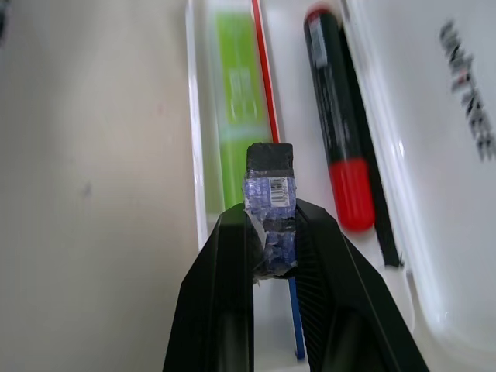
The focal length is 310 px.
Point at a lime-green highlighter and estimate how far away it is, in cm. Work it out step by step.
Pixel: (242, 116)
Opposite edges: (217, 110), (266, 107)
Size in pixels = √((266 - 217)² + (110 - 107)²) = 49 px
Actual size ≈ 2.6 cm
Distance from the camera = focal length × actual size / size in pixels = 310 × 2.6 / 49 = 16.4 cm
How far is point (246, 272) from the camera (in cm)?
6.6
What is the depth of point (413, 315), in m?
0.135
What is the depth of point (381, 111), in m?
0.155
